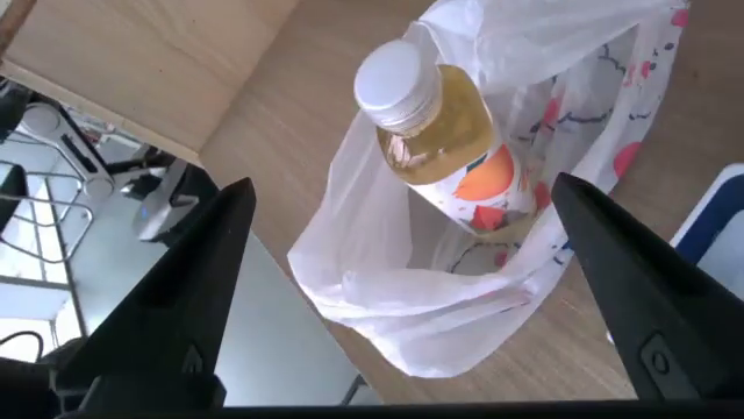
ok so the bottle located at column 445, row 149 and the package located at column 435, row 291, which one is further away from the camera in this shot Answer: From the camera's viewpoint, the farther of the bottle located at column 445, row 149 and the package located at column 435, row 291 is the package.
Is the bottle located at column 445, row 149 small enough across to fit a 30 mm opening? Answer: nope
